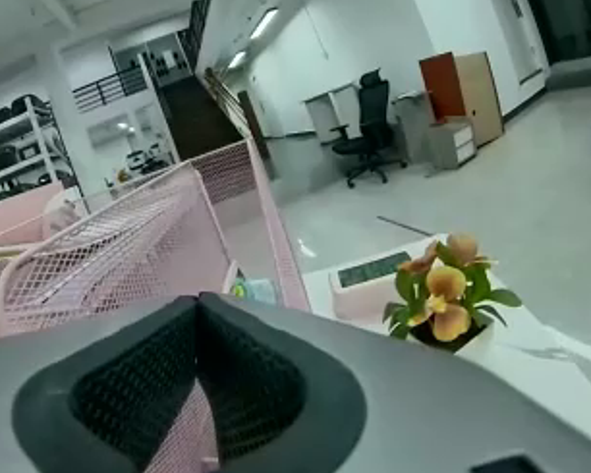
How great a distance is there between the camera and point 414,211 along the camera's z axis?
2331 mm

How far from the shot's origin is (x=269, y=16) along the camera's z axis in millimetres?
3703

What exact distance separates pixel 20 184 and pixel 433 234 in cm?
370.2

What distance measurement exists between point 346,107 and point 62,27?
11.968ft

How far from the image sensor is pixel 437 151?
276.0cm

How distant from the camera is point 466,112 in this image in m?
2.633

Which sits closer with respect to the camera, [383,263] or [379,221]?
[383,263]

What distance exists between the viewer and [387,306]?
1.066 ft

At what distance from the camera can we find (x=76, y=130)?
7.522 ft

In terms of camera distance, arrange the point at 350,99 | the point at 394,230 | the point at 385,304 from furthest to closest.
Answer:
the point at 350,99
the point at 394,230
the point at 385,304

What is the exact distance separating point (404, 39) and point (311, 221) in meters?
2.141

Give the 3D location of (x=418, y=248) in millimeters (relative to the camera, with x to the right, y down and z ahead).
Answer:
(202, 24, 505)

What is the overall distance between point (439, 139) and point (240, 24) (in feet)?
11.551

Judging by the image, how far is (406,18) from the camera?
2.506 m

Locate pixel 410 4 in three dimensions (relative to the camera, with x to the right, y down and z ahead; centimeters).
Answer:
(131.5, -214.5, 236.9)

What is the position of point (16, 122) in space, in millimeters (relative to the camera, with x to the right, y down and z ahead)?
(-2439, -881, 1662)

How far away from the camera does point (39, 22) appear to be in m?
1.625

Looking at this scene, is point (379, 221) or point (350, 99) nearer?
point (379, 221)

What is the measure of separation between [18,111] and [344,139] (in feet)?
11.624

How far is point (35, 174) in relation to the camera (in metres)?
2.177

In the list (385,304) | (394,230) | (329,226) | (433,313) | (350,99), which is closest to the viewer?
(433,313)

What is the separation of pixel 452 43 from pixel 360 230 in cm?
218.5

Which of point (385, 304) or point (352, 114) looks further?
point (352, 114)
